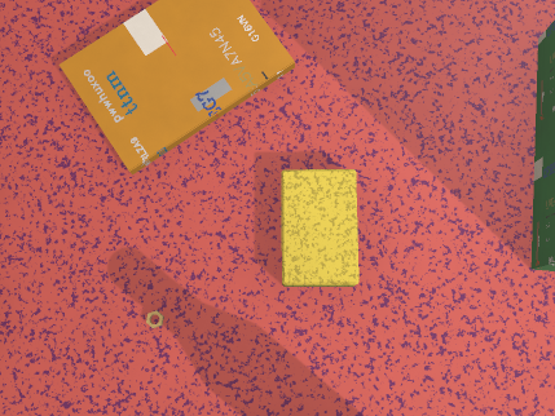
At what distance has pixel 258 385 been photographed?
596 millimetres

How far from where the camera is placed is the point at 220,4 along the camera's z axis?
0.64 meters

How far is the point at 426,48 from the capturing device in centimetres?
64.5

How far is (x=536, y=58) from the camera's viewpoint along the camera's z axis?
642 millimetres

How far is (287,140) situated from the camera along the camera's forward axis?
0.63 metres

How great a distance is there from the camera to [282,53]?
0.63 m

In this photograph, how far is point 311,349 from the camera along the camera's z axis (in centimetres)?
60.1

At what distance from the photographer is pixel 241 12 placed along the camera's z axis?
63.8 centimetres
